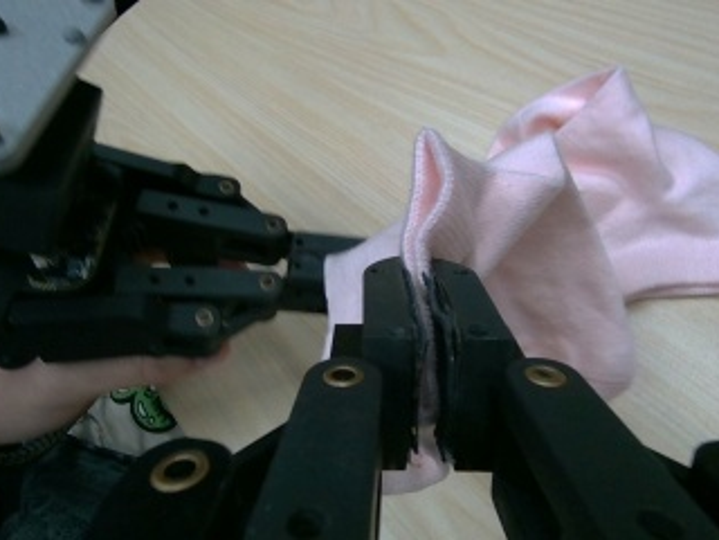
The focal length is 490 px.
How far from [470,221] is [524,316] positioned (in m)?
0.055

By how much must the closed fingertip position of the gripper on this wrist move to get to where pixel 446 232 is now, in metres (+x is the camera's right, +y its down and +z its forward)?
(0.008, -0.015, 0.001)

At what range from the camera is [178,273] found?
5.87 inches

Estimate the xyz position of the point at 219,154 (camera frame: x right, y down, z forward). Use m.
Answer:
(-0.086, -0.071, 0.301)

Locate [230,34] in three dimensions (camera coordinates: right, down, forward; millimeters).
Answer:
(-94, -171, 357)

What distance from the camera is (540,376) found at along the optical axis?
0.230 feet

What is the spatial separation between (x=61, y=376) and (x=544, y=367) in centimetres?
14.3

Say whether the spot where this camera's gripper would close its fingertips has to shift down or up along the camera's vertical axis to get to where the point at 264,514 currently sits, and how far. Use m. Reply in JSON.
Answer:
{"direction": "down", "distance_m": 0.017}

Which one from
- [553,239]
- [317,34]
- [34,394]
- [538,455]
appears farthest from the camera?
[317,34]

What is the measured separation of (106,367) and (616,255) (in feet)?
0.609

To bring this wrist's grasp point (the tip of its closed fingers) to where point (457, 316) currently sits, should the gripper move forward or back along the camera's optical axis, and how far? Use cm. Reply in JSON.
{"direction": "back", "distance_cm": 3.3}

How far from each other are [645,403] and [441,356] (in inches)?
5.07

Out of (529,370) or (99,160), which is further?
(99,160)

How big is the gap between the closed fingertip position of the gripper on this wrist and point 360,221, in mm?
136

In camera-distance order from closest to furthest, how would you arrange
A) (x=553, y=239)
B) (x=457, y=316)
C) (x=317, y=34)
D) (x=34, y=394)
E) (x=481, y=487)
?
(x=457, y=316), (x=553, y=239), (x=34, y=394), (x=481, y=487), (x=317, y=34)

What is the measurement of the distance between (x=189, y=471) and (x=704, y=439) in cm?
17.4

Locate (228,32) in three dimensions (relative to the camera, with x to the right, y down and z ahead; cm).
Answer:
(-9.6, -17.4, 36.0)

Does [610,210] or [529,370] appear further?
[610,210]

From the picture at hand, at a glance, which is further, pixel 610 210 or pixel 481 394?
pixel 610 210

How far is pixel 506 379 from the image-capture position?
0.228ft

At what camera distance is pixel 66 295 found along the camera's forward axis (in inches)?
5.41

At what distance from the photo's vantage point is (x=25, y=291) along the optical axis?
133 mm

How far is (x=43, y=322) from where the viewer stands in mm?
131

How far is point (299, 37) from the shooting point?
33.0 cm

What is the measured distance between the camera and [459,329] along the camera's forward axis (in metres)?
0.077

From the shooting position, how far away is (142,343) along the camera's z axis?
143 mm

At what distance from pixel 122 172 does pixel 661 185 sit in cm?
19.5
